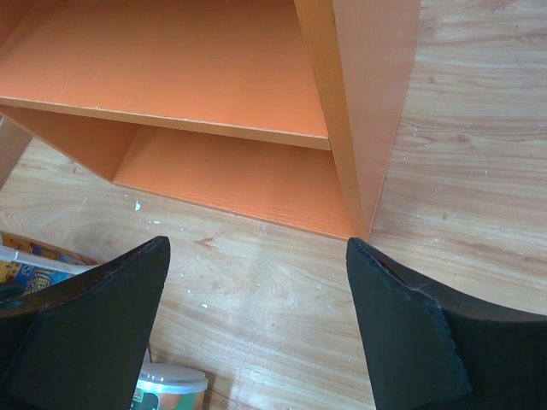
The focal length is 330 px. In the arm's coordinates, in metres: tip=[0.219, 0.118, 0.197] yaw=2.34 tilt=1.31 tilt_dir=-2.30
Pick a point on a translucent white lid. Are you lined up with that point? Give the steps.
Translucent white lid: pixel (158, 377)
Going straight down, the gripper lands at: (321, 304)
Gap right in the image ≈ -0.129 m
Gap up in the image ≈ -0.061 m
Image right, in the arm's axes = (cos(yaw), sin(yaw)) = (cos(2.34), sin(2.34)) = (-0.696, 0.718)
Image up, in the arm's axes = (-sin(yaw), cos(yaw)) = (-0.718, -0.696)
Move = gap right × image right + gap up × image up = -0.129 × (-0.696, 0.718) + (-0.061) × (-0.718, -0.696) = (0.134, -0.050) m
Target = tip + move = (0.219, 0.118) + (0.134, -0.050) = (0.353, 0.068) m
Length of the move = √(0.134² + (-0.050)²) = 0.143 m
Lined up (within 0.02 m)? 0.143 ≥ 0.02, so no
